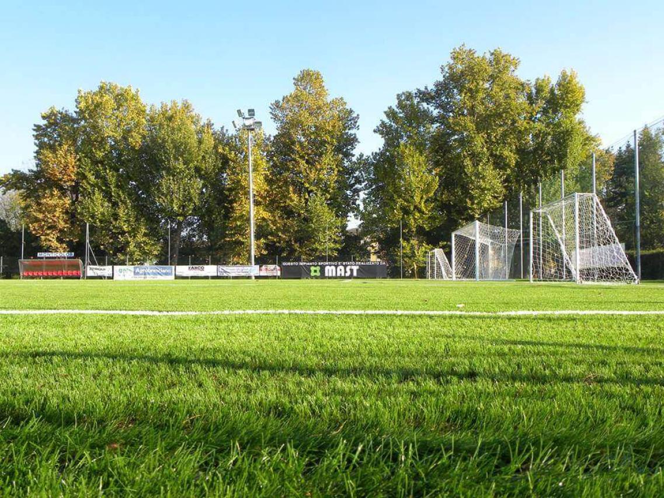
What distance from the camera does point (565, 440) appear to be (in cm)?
139

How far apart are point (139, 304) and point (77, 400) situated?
5671 mm

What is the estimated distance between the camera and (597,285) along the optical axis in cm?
1522

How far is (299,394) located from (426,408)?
20.5 inches

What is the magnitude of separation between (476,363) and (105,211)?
3700cm

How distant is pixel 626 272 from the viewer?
1716 cm

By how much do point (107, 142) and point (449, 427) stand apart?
4122 cm

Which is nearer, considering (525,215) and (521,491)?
(521,491)

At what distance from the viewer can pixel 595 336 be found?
349 centimetres

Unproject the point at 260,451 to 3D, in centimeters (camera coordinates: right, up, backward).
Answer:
(-20, -58, -132)

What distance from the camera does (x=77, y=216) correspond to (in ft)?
117

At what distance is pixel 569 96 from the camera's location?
112 ft

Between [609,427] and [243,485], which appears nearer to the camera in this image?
[243,485]

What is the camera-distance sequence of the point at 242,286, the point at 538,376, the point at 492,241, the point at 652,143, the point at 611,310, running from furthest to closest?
the point at 492,241
the point at 652,143
the point at 242,286
the point at 611,310
the point at 538,376

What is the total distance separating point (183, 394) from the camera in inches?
73.6

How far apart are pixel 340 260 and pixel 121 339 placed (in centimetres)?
3296

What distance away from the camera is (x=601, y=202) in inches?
1404

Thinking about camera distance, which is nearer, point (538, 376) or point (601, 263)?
point (538, 376)

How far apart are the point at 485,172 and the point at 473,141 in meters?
2.54

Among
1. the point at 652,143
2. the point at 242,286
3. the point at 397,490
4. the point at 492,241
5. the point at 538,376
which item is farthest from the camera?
the point at 492,241

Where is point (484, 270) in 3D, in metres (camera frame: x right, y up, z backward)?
(9.49, -1.31, -28.69)

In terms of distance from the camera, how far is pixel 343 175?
3734 centimetres

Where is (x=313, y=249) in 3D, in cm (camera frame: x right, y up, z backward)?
(-146, -5, -3606)
